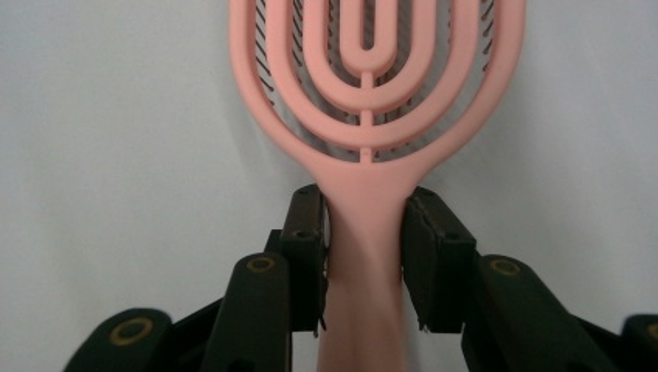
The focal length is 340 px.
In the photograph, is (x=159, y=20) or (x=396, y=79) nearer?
(x=396, y=79)

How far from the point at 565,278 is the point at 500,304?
3.18 inches

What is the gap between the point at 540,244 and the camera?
0.117 m

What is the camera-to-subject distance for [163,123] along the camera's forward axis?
11.9 centimetres

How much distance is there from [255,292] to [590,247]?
120 millimetres

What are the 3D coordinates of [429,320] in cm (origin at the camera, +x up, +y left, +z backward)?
(-3.0, -2.3, -7.5)

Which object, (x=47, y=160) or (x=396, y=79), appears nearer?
(x=396, y=79)

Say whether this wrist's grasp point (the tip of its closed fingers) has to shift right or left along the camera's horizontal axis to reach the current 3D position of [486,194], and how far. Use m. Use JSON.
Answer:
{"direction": "right", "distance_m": 0.047}

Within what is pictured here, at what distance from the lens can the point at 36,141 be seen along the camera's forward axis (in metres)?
0.119

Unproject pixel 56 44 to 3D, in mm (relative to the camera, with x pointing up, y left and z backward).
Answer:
(51, 97, -120)

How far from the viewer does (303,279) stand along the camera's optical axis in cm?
7.4

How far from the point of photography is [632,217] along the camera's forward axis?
0.386 ft

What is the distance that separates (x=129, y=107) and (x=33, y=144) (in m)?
0.037

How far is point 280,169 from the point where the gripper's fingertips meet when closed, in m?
0.030

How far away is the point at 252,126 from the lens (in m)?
0.119

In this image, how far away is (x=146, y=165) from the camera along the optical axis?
0.388 ft

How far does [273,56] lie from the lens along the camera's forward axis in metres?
0.087

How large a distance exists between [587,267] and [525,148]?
0.047 m

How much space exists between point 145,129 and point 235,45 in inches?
2.06

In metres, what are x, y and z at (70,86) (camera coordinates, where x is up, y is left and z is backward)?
(0.036, 0.092, -0.119)

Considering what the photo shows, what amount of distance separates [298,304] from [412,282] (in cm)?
3.0

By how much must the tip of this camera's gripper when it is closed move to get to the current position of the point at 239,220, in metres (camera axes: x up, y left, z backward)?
(-0.004, 0.040, -0.005)

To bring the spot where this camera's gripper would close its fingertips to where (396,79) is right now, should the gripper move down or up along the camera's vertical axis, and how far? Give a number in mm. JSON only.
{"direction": "up", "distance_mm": 35}

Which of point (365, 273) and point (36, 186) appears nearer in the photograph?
point (365, 273)

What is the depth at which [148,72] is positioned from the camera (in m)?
0.119
